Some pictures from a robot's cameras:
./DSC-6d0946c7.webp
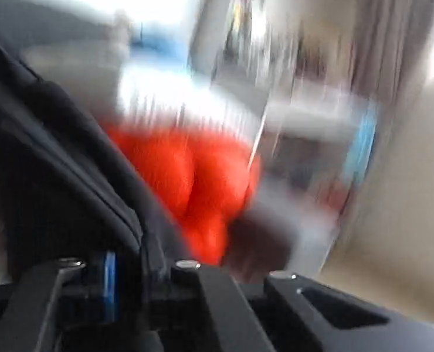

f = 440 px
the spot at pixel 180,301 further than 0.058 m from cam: yes
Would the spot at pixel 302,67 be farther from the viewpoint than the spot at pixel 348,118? yes
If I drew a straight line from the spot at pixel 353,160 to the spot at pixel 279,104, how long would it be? approx. 0.64 m
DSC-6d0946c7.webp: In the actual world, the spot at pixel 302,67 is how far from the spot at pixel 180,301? approx. 2.05 m
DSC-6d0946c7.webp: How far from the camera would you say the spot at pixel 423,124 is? approx. 2.01 m
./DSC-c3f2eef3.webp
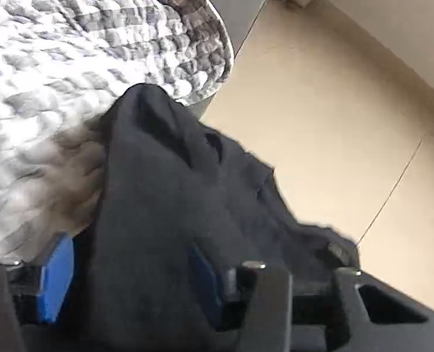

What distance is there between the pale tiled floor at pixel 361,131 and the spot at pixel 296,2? approx. 0.77 m
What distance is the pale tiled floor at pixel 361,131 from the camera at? approx. 1.34 m
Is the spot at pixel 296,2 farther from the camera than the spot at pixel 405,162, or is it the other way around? the spot at pixel 296,2
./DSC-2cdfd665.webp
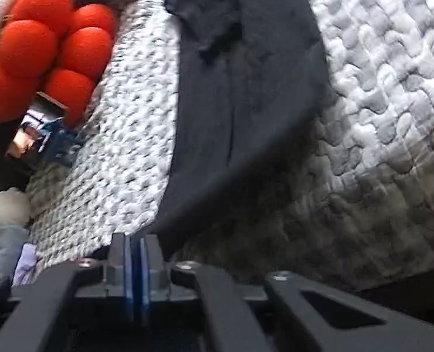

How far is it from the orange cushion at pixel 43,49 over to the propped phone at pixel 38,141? approx. 0.19 m
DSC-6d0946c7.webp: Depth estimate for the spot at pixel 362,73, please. approx. 2.08 m
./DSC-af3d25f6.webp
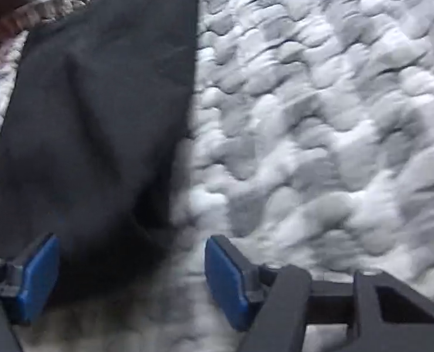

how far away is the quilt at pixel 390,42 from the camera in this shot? approx. 0.16 m
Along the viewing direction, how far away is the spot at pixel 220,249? approx. 0.12 m
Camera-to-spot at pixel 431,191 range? approx. 0.13 m
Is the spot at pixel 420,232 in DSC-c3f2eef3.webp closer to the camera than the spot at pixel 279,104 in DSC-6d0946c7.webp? yes
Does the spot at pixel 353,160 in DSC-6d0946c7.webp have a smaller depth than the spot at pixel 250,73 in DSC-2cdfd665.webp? no
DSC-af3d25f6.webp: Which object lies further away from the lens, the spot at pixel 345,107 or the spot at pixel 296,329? the spot at pixel 345,107
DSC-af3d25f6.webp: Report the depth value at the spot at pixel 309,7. approx. 0.21 m
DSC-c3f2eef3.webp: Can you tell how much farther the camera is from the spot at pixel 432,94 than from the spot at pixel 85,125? approx. 1.48 m
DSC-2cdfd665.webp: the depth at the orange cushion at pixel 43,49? approx. 0.81 m
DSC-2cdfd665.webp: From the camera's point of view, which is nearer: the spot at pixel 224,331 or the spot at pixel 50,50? the spot at pixel 224,331
